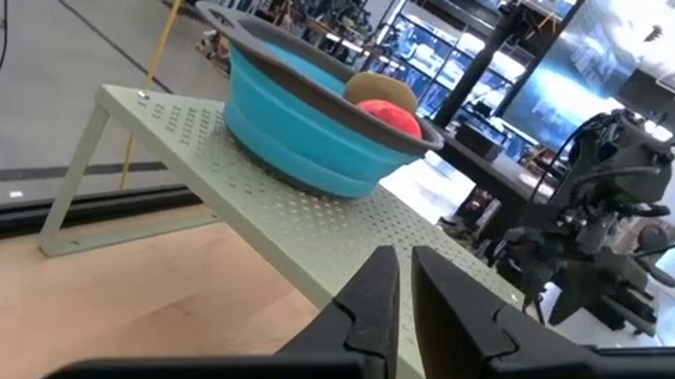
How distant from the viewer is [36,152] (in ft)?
6.250

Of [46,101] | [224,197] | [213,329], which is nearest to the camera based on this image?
[224,197]

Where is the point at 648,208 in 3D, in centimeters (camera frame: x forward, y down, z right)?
(47.6, 2.1, 34.4)

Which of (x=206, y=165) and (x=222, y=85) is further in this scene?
(x=222, y=85)

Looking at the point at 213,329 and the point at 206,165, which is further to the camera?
the point at 213,329

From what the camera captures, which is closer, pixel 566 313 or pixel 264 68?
pixel 264 68

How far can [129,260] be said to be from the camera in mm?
410

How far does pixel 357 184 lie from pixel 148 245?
0.736ft

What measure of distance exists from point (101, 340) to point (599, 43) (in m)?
1.367

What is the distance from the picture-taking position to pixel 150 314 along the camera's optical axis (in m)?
0.371

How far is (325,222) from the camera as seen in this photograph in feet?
1.031

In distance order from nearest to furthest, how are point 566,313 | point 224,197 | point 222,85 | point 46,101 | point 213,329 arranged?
point 224,197 < point 213,329 < point 566,313 < point 46,101 < point 222,85

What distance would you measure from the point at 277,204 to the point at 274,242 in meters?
0.047

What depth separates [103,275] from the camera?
1.244ft

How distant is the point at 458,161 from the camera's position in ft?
4.031

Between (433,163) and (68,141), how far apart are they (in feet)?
9.654

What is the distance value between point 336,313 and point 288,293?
1.430 ft

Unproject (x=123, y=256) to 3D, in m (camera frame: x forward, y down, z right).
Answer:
(0.411, 0.060, -0.191)

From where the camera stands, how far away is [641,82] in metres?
3.876

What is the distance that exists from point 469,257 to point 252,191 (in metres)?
0.223

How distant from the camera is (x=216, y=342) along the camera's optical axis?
383 millimetres

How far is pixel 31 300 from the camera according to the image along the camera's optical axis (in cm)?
32.7

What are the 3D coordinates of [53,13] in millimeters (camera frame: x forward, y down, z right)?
(3328, -1289, -2071)
